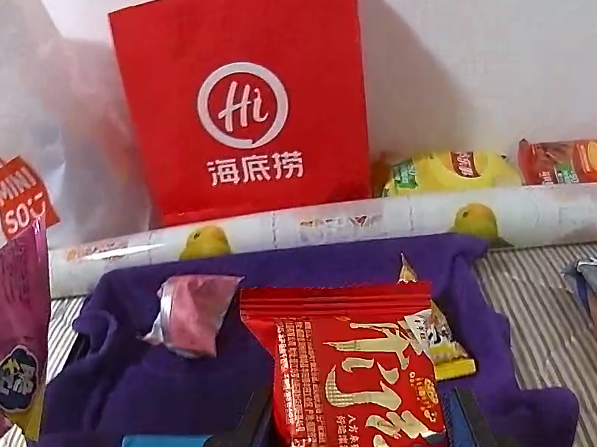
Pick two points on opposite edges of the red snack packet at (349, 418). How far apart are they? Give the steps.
Real span ≈ 4.0 cm
Endpoints: (276, 424), (443, 412)
Span in pixels = √((443 - 276)² + (424 - 412)²) = 167 px
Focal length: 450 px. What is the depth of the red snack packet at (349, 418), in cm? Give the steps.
Distance from the camera = focal length × real span / span in pixels = 450 × 4.0 / 167 = 10.8 cm
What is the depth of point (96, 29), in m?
0.405
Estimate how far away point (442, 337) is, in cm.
30.5
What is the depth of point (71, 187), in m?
0.384
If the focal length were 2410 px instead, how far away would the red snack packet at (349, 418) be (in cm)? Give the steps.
Distance from the camera = focal length × real span / span in pixels = 2410 × 4.0 / 167 = 57.7 cm
